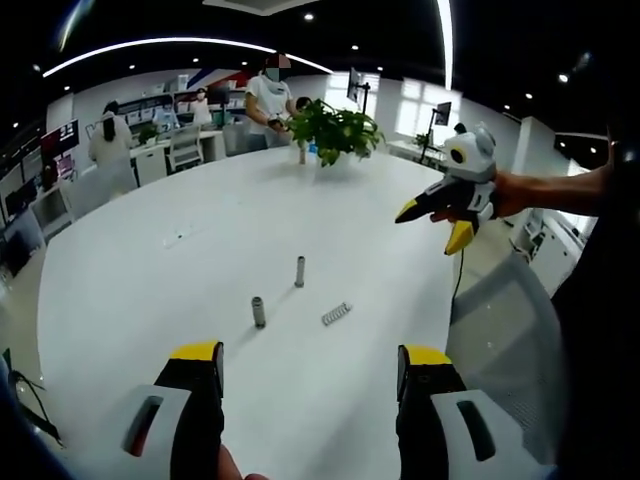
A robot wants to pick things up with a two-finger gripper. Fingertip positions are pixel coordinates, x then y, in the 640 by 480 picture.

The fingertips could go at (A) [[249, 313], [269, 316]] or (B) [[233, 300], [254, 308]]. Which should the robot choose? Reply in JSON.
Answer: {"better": "A", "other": "finger_hits_object"}

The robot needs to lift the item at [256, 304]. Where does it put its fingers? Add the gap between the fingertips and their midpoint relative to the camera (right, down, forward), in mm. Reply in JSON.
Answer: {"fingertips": [[247, 310], [270, 320]], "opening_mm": 35, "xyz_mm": [-75, 87, 266]}

